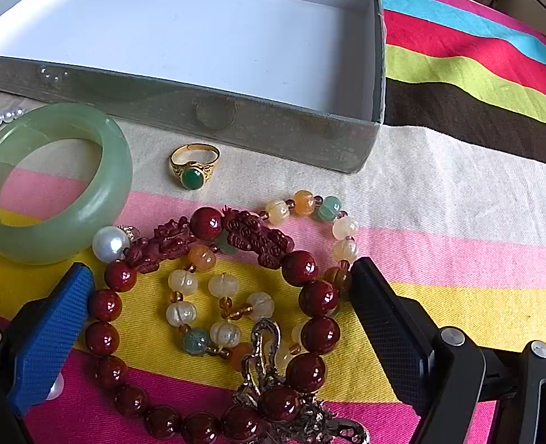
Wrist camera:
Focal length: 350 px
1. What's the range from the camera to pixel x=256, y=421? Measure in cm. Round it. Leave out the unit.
9
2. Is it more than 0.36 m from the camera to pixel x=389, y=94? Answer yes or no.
No.
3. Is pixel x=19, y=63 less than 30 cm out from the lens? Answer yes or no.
Yes.
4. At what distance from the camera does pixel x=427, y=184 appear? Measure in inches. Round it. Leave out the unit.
6
